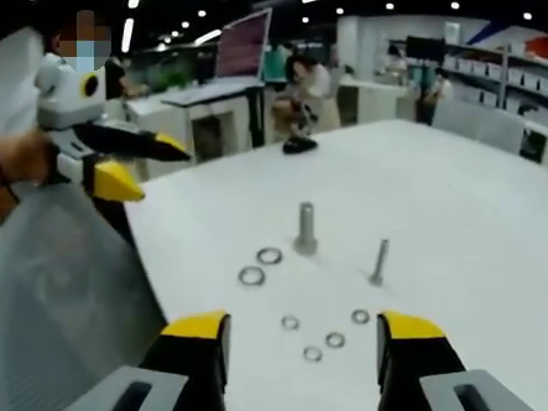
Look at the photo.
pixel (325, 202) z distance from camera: 46 cm
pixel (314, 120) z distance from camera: 214 cm
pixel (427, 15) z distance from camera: 312 cm
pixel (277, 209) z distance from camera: 44 cm
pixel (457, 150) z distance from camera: 72 cm
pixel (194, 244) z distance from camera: 37 cm
